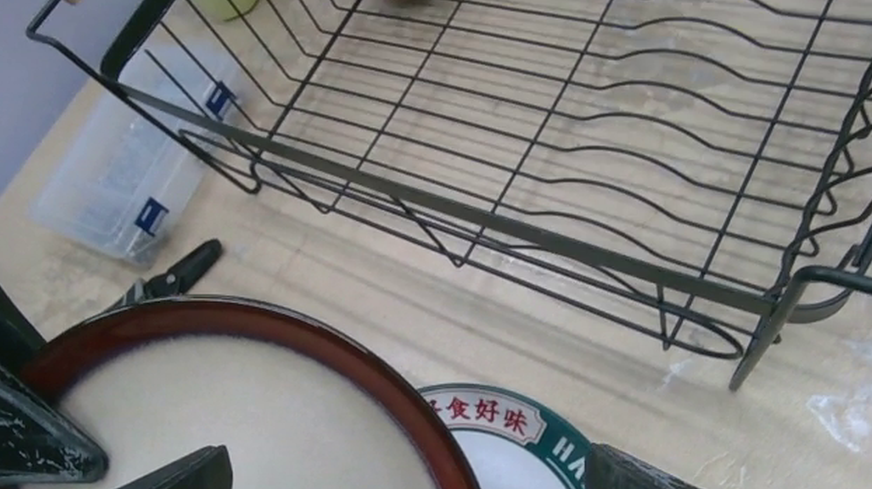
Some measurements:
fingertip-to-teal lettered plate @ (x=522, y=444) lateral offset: 2.6 in right.
